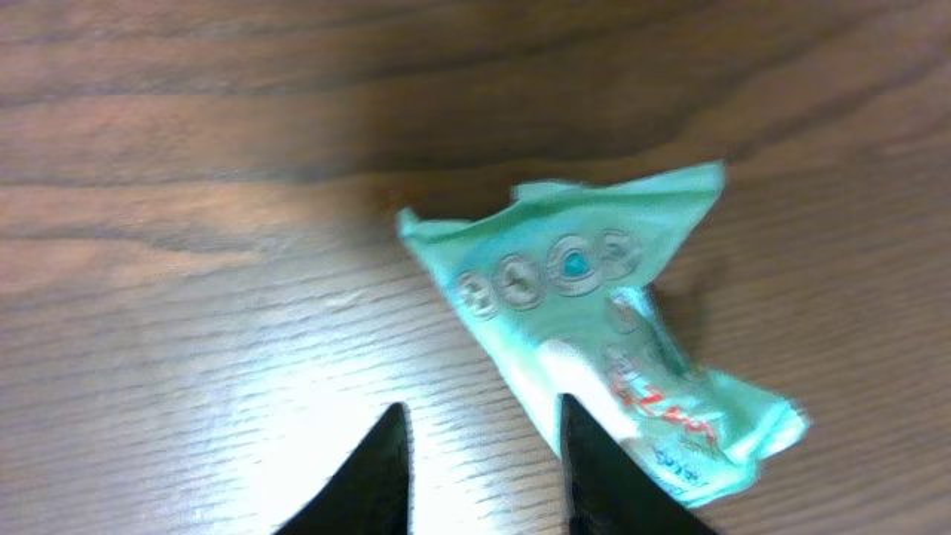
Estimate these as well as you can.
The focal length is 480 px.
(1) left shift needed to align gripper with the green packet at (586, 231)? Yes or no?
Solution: no
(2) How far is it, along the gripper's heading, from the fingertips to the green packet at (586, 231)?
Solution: 67 mm
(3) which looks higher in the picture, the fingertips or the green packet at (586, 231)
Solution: the green packet at (586, 231)
